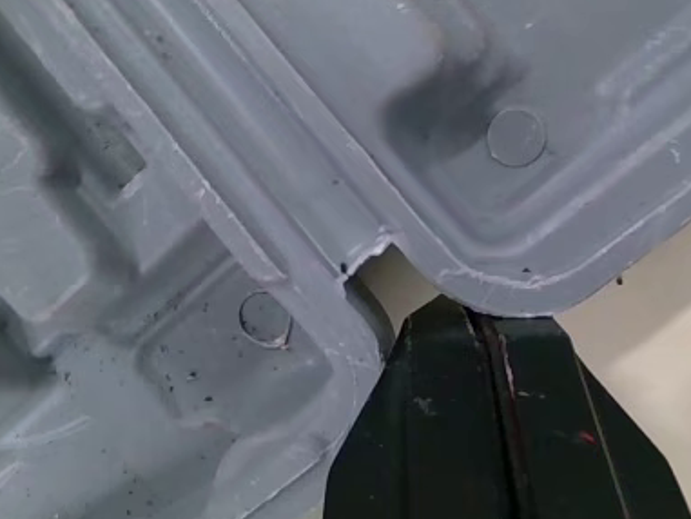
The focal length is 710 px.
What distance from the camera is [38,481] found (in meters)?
0.12

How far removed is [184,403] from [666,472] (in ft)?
0.23

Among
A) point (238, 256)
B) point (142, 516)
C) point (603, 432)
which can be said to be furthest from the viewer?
point (142, 516)

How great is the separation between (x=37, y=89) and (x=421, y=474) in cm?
7.6

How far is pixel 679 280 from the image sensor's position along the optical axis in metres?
0.10

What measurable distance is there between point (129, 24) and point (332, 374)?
0.05 meters

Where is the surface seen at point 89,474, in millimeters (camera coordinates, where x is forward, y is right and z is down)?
(116, -40, 34)

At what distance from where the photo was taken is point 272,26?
88 millimetres

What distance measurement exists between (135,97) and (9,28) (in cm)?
2.4

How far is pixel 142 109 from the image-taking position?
90mm

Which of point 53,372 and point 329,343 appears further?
point 53,372

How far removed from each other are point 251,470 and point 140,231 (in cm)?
3.6

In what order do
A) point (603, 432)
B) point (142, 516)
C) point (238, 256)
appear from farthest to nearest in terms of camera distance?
point (142, 516) → point (238, 256) → point (603, 432)

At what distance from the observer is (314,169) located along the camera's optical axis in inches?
3.35

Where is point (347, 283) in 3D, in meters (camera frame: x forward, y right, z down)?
(0.087, 0.000, 0.003)

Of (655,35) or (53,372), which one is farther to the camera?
(53,372)

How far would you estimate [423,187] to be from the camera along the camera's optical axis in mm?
87

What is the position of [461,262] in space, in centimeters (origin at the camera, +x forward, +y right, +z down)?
(8.4, 1.4, 0.0)

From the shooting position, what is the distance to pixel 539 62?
0.09m

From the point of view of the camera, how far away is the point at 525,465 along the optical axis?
0.204ft

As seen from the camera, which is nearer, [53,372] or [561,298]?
[561,298]

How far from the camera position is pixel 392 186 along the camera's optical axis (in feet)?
0.28
